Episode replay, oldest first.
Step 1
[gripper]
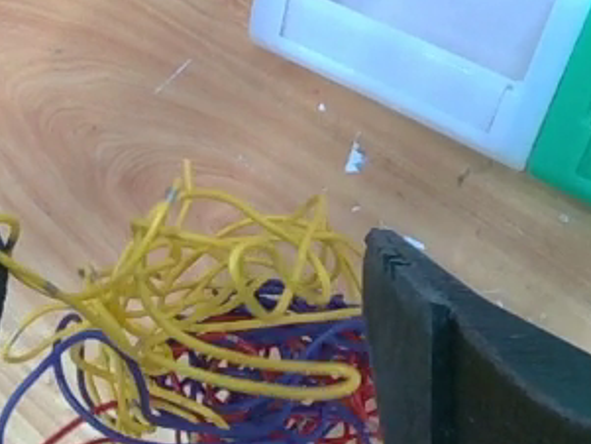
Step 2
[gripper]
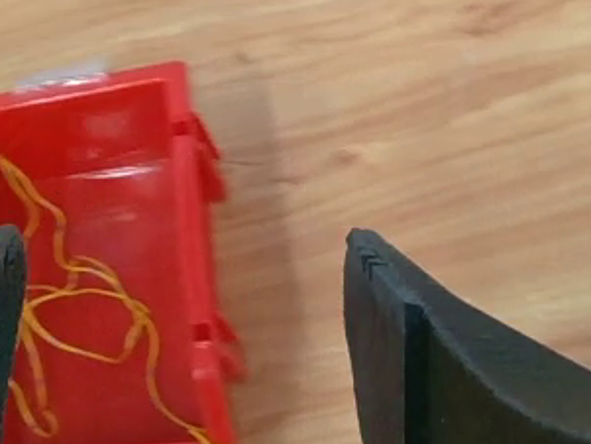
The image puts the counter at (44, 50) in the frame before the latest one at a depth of 40 cm.
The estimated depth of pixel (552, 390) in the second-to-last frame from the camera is 8 cm.
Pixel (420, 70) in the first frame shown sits 30 cm from the camera.
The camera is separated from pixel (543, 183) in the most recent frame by 41 cm.
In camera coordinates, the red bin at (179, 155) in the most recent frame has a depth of 35 cm.
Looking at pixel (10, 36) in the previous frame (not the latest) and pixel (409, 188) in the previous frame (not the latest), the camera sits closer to pixel (409, 188) in the previous frame (not the latest).
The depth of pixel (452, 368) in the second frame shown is 9 cm.
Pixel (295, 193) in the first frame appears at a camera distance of 34 cm.
